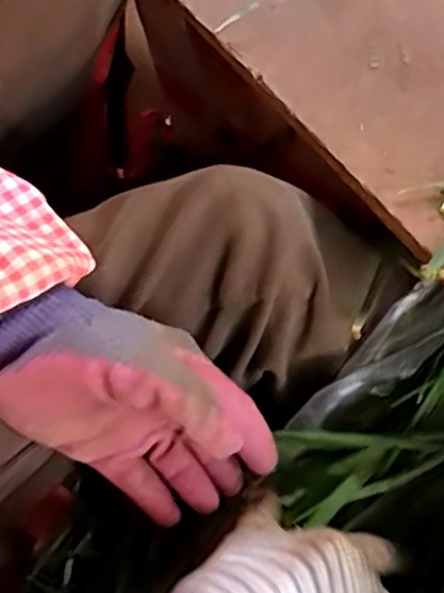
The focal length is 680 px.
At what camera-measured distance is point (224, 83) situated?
2.122 ft

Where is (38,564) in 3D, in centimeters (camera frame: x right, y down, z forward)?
(-15.0, 22.0, 60.3)

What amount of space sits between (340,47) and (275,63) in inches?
1.88

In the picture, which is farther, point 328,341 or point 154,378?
point 328,341

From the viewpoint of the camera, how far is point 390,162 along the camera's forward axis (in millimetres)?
378

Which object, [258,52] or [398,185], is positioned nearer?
[398,185]

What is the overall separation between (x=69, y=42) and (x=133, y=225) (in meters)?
0.227

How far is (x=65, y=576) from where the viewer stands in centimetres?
59.1

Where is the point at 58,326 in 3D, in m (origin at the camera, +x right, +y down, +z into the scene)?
(-0.071, 0.013, 0.308)

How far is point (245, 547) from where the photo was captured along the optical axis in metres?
0.349

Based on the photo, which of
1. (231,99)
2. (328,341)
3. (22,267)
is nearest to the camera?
(22,267)

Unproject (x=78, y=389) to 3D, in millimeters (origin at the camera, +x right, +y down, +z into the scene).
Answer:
(-64, 41, 317)

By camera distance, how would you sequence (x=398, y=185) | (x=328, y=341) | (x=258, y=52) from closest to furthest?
1. (x=398, y=185)
2. (x=328, y=341)
3. (x=258, y=52)

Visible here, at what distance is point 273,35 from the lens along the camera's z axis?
460 millimetres

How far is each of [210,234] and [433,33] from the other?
22.1cm

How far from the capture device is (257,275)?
1.223ft

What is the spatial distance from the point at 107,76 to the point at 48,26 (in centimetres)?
18.9

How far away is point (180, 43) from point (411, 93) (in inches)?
14.06

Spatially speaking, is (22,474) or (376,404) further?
(376,404)

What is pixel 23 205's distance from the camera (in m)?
0.338

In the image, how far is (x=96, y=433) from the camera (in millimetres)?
348

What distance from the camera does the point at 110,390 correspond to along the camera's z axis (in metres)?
0.312

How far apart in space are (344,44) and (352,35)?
0.43 inches
